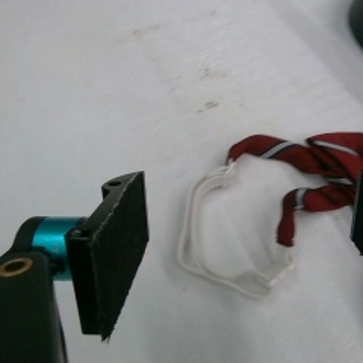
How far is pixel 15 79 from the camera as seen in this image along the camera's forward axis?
0.248 metres

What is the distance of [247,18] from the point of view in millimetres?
276

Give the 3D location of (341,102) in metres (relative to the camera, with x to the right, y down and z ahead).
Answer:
(0.113, -0.056, 0.221)

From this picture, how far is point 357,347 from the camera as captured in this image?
0.475 ft

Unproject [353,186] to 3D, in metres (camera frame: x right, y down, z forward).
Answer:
(0.094, 0.003, 0.171)

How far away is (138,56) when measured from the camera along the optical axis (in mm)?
256

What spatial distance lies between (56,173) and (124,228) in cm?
13.4

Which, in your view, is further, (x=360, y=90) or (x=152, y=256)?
(x=360, y=90)

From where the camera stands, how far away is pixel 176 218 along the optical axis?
0.607ft

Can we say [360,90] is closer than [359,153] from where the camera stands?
No

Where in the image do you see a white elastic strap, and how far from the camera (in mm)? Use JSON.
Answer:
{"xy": [188, 241], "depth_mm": 177}

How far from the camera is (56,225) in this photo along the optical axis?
3.11 inches

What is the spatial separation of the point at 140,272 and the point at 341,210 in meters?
0.117

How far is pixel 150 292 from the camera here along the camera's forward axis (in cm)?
16.5

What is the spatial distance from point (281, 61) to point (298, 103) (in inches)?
1.79

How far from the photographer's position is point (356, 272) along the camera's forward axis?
0.530 feet

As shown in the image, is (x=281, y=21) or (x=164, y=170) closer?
(x=164, y=170)
